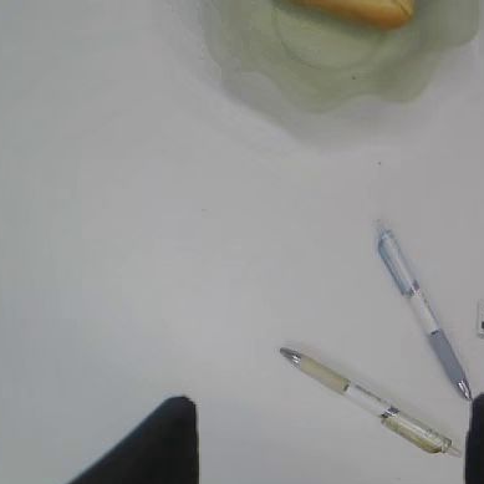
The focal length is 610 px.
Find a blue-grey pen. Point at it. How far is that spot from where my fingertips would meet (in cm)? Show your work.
Where the fingertips would meet: at (332, 438), depth ≈ 12.0 cm
Blue-grey pen: at (388, 248), depth ≈ 46.5 cm
Ahead = object depth - fingertip depth = 46.5 - 12.0 = 34.5 cm
Right of the fingertips ≈ 4.9 cm
Down from the fingertips ≈ -5.4 cm
Straight-line distance = √(ahead² + right² + down²) = √(34.5² + 4.9² + (-5.4)²) = 35.3 cm
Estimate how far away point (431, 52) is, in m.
0.497
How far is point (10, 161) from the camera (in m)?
0.459
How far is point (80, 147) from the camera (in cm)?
46.5
